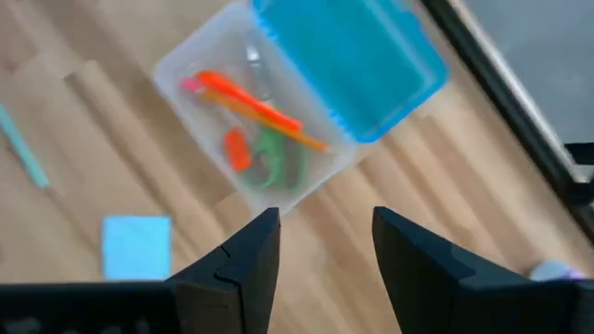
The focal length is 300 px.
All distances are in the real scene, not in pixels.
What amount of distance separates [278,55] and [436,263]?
337mm

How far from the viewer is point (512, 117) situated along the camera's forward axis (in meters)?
0.36

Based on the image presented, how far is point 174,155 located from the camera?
1.193ft

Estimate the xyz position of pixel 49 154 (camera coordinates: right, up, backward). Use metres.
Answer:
(-0.304, 0.016, -0.359)

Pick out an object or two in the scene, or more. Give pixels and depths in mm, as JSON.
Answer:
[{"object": "small red eraser", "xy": [236, 147], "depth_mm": 361}, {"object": "orange-red pen", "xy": [251, 102], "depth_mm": 351}]

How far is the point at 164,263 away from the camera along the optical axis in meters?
0.36

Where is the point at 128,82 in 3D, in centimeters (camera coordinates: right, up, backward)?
(-20.9, 10.4, -36.0)

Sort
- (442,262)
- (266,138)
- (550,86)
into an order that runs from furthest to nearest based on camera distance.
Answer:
(550,86) → (266,138) → (442,262)

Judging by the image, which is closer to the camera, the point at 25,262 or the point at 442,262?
the point at 442,262

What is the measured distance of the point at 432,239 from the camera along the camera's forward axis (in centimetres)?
7.7

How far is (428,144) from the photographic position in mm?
375

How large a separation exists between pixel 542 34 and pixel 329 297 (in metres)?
1.41

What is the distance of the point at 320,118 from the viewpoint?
0.36m

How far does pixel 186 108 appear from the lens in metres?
0.36

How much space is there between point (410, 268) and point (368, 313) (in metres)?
0.35

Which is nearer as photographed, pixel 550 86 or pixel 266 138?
pixel 266 138

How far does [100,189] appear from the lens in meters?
0.36

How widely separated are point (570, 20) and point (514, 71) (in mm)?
299
